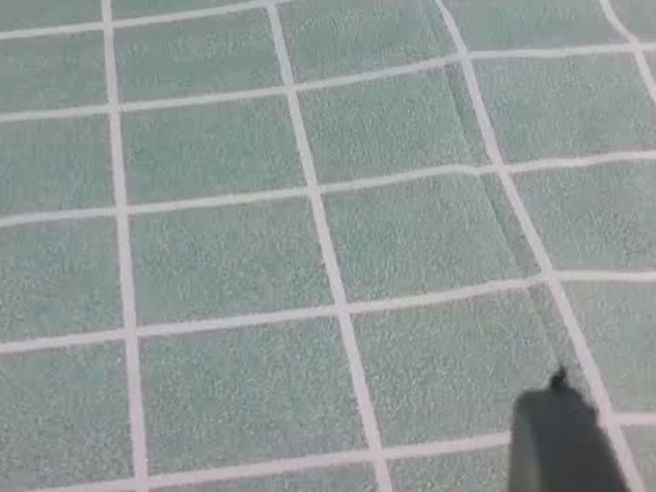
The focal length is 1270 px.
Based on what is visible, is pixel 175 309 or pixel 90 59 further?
pixel 90 59

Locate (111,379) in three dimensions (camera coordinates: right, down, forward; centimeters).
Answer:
(-4.5, 2.8, 26.3)

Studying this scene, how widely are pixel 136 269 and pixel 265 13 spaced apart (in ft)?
0.330

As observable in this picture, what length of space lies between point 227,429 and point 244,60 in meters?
0.118

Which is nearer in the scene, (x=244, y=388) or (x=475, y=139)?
(x=244, y=388)

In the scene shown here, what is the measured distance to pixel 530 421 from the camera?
116 mm

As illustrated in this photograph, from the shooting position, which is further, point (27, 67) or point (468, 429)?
point (27, 67)

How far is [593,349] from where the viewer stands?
27.4cm

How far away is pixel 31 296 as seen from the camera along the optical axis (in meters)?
0.278

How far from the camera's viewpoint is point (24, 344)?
269 mm

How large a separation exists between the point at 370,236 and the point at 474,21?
0.087 m

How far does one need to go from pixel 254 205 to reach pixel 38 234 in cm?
5.1

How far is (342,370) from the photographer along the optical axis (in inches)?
10.53

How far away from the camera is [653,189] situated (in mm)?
306

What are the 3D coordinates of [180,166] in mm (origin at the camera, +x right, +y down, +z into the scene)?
(-36, -19, 308)

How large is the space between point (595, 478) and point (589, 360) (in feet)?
0.562

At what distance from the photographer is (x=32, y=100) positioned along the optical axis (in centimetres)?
32.4

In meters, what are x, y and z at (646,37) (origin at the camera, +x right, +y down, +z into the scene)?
(0.084, -0.056, 0.346)

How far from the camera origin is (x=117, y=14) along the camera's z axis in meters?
0.349

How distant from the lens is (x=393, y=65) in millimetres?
337
